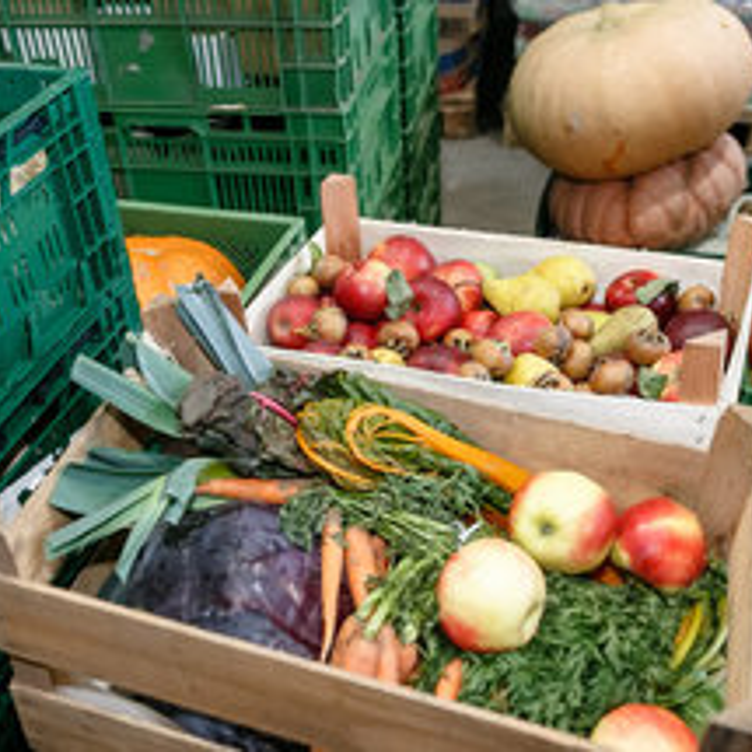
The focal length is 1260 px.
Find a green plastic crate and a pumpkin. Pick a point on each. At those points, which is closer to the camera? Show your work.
Green plastic crate: pixel (257, 155), depth ≈ 170.6 cm
Pumpkin: pixel (652, 201), depth ≈ 197.7 cm
Comparison: 170.6 < 197.7
Closer: green plastic crate
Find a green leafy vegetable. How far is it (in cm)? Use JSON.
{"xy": [599, 655], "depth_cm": 108.9}
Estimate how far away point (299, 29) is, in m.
1.535
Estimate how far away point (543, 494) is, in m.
1.131
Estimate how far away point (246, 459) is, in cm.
119.5
